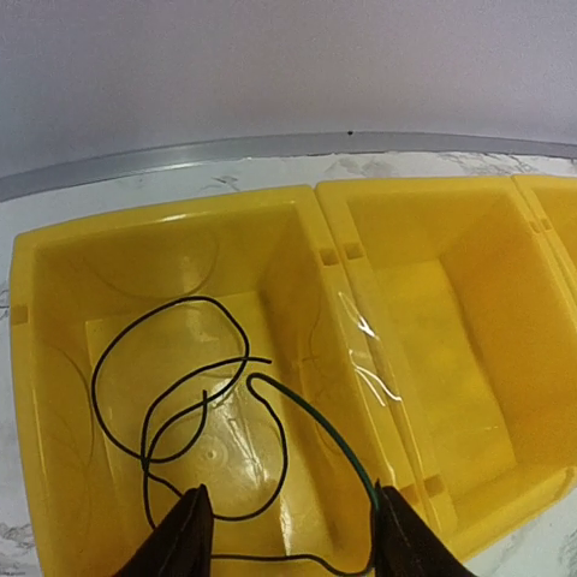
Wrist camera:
To land the fingertips on the yellow bin at 40,361, translate the gripper 8.1 cm left, 2.1 cm up and 3.2 cm forward.
